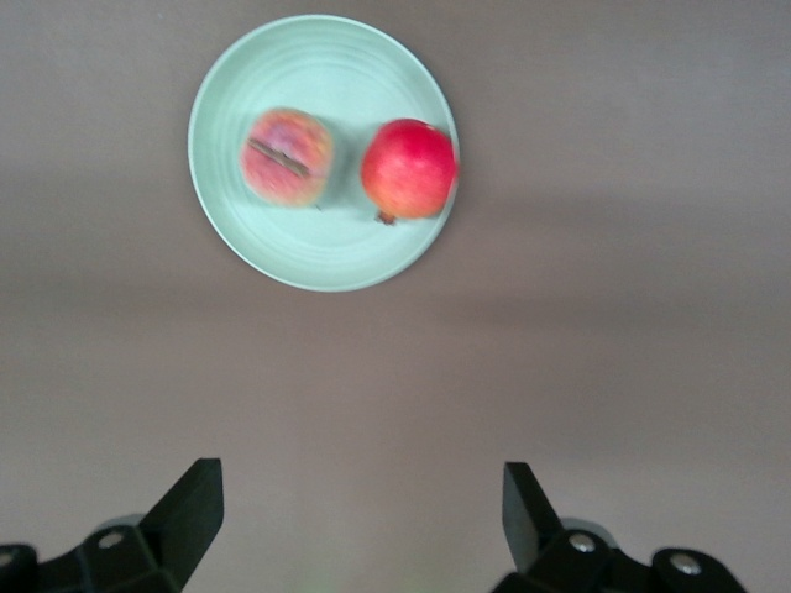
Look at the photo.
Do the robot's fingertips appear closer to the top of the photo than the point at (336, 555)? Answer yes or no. Yes.
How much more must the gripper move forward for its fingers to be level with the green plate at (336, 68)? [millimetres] 260
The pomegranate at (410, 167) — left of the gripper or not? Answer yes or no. No.
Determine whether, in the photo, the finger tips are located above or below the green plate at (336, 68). Below.
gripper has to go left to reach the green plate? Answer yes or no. Yes.
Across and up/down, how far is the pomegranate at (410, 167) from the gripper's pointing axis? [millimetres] right: 22, up: 135
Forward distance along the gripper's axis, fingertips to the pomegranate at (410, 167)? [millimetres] 217
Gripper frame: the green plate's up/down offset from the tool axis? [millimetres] up: 223
